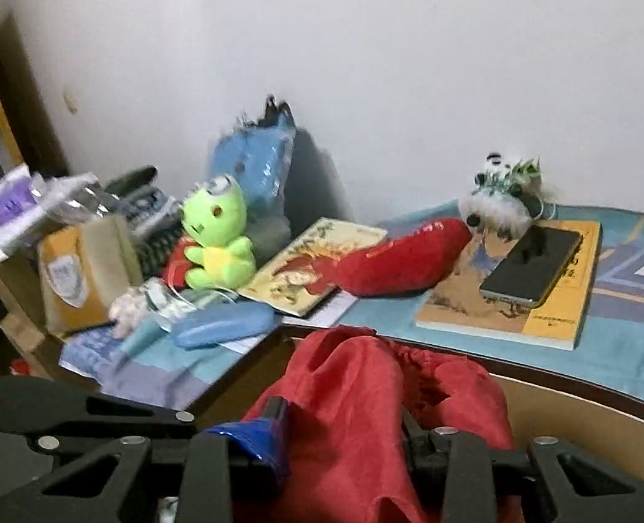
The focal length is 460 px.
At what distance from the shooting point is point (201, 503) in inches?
2.66

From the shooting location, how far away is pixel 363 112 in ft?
2.262

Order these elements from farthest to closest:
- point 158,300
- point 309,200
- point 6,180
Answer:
point 6,180 → point 309,200 → point 158,300

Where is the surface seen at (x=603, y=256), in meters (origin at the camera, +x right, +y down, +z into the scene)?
(0.345, -0.013, 0.486)

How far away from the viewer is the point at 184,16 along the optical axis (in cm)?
80.3

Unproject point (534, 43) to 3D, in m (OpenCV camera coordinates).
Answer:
(0.251, -0.270, 0.465)

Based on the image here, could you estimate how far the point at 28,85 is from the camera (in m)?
1.560

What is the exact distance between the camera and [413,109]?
63.1 cm

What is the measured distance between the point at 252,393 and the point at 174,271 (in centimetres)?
41.9

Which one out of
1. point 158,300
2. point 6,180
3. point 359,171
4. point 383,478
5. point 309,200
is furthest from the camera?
point 6,180

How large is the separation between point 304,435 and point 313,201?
767 millimetres

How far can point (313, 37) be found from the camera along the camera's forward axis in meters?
0.663

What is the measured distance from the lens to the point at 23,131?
6.030 ft

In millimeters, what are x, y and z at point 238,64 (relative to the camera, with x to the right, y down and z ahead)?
(-158, -371, 792)

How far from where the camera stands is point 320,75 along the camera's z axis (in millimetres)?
699

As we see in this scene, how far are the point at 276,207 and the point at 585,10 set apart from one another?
53.2 cm

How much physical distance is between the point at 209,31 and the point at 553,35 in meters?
0.618

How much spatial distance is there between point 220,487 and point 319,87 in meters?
0.718

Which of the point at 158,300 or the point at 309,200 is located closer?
the point at 158,300

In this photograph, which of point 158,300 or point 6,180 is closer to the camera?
point 158,300

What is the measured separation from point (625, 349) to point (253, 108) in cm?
73.4

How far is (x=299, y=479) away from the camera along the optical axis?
0.347 ft

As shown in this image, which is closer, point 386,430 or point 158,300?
point 386,430
